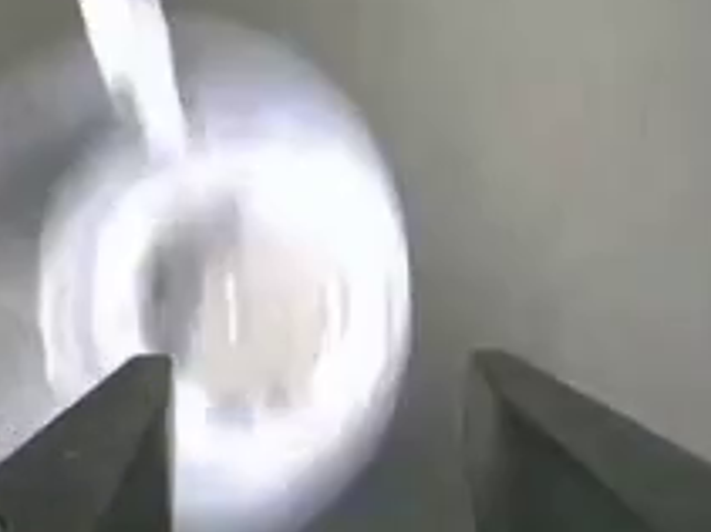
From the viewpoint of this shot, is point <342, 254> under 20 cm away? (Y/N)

N

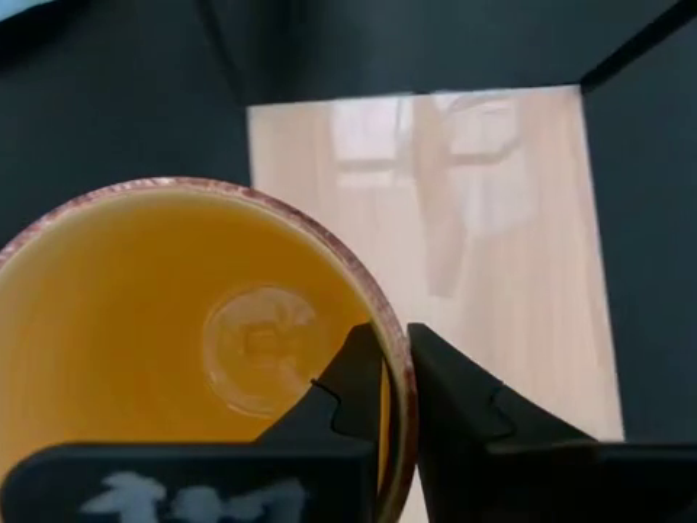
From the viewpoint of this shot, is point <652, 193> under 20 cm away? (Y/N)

N

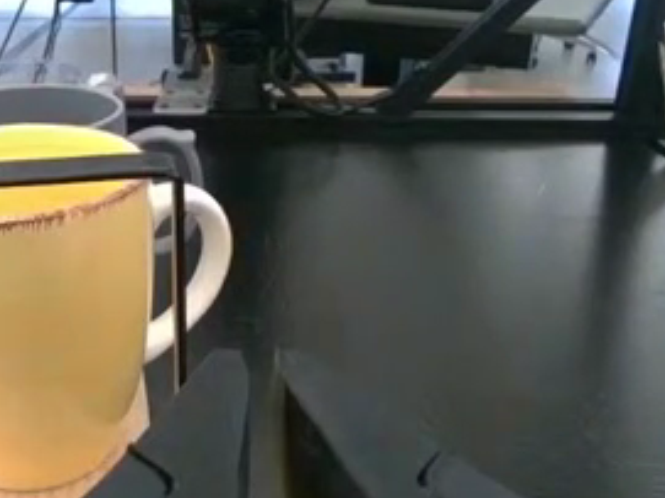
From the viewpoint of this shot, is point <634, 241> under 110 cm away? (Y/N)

Y

